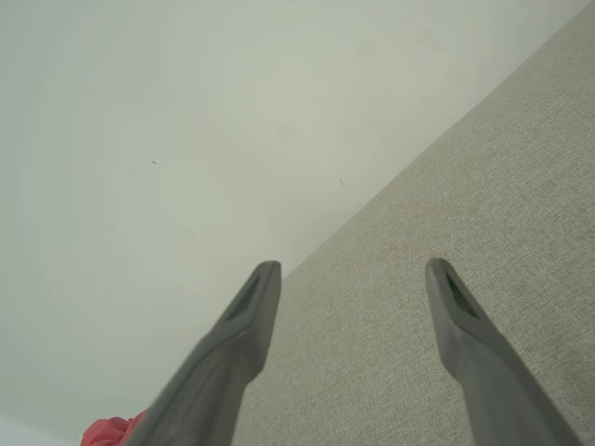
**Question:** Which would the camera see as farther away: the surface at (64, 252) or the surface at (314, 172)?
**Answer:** surface at (64, 252)

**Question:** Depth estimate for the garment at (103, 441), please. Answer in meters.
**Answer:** 0.519

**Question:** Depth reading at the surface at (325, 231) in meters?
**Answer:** 0.663

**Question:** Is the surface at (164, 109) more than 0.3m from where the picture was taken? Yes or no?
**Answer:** Yes

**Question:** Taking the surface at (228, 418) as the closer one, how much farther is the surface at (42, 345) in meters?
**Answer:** 0.837

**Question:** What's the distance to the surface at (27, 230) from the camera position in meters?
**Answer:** 0.759

